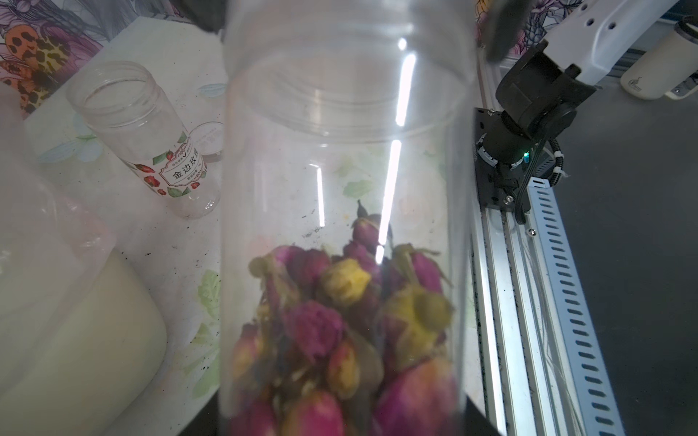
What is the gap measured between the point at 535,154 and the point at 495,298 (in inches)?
7.73

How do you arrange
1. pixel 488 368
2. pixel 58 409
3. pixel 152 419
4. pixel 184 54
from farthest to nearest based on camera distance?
1. pixel 184 54
2. pixel 488 368
3. pixel 152 419
4. pixel 58 409

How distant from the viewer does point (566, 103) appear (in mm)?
277

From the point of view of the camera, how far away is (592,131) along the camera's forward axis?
1.483 ft

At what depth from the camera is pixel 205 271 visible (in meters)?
0.30

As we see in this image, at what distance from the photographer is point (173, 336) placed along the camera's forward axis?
26.4 cm

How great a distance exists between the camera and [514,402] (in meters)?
0.26

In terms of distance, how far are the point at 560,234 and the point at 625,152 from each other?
241 millimetres

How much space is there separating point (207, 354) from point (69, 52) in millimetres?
609

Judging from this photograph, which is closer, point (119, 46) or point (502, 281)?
point (502, 281)

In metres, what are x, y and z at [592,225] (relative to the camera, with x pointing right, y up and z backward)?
(0.367, -0.020, -0.358)

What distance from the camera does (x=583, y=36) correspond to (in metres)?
0.25

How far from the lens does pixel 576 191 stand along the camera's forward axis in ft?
1.27

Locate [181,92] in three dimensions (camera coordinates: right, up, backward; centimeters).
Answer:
(-29.5, 20.4, -45.1)

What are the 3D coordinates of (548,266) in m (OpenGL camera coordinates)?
(0.277, -0.069, -0.326)

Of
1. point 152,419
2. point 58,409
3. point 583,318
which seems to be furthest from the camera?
point 583,318

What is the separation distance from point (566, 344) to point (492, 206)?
174 mm

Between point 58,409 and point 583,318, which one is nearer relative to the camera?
point 58,409

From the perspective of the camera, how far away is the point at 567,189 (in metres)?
0.39

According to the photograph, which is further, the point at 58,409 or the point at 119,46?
the point at 119,46

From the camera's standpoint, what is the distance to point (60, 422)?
16.1cm

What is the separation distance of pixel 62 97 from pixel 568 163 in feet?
2.91

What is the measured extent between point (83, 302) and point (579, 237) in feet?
1.77
